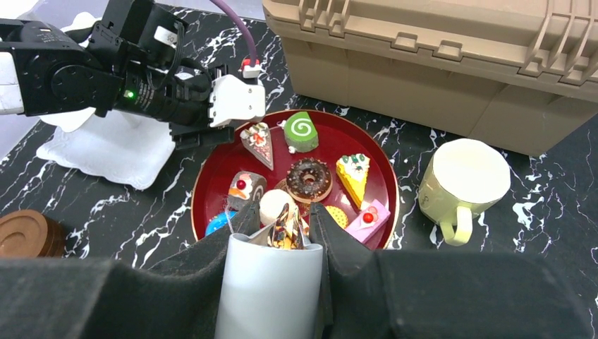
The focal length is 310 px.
[request] Trimming the picture from its left side, which would disappear sooner: the white mug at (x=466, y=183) or the green roll?
[reply] the green roll
[request] With y measured upward from the image's bottom edge, is the y of the green roll greater than the y of the white mug?
[reply] yes
[request] The white mug lands on which side, right or left, if the image is flipped top-to-bottom?
[reply] right
